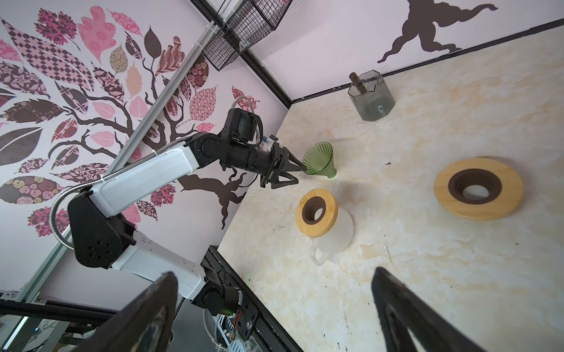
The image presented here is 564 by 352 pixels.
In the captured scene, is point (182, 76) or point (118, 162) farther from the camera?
point (182, 76)

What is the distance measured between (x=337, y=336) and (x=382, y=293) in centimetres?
37.3

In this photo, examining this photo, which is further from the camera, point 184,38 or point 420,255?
point 184,38

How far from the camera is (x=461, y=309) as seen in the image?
0.908ft

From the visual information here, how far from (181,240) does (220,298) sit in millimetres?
373

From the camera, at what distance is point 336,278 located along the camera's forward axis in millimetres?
415

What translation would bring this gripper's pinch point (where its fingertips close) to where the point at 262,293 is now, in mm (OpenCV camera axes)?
(-31, 268, 435)

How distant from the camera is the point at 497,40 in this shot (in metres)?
0.443

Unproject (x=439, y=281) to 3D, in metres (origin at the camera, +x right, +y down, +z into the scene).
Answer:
(0.256, 0.167, 0.306)

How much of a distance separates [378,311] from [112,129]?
0.800m

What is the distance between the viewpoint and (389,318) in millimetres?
83

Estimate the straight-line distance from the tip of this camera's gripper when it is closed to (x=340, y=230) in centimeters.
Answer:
35.6

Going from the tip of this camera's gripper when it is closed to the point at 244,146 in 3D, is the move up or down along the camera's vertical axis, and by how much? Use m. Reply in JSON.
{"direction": "up", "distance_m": 0.097}

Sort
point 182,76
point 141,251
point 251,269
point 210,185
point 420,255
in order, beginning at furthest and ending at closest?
point 210,185, point 182,76, point 251,269, point 141,251, point 420,255

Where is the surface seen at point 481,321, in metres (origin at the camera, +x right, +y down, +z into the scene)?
(0.272, 0.191, 0.260)

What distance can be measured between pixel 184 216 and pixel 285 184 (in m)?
0.478

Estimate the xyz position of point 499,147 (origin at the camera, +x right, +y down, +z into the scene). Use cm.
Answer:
(38.5, -3.0, 33.6)

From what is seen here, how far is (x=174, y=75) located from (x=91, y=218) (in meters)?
0.536

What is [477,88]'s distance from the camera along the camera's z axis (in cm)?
40.8

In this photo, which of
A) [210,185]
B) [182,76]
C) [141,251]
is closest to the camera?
[141,251]

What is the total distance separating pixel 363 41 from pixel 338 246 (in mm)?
576

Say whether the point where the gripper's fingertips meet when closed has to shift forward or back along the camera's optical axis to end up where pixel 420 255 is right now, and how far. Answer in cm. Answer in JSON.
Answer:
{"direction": "forward", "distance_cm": 24.3}

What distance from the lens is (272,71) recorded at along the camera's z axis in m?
0.923

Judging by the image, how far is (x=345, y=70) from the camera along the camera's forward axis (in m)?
0.725

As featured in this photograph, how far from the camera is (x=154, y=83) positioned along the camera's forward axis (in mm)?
690

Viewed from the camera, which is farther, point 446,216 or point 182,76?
point 182,76

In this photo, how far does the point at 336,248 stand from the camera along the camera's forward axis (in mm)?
411
